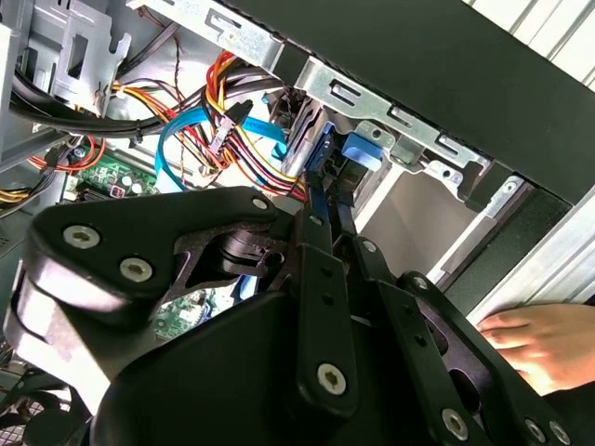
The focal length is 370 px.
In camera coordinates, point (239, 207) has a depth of 4 inches.
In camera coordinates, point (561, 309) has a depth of 15 inches.
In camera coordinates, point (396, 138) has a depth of 6 inches.
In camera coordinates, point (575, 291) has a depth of 15 inches.
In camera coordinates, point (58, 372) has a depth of 3 inches.
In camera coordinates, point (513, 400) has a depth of 3 inches.
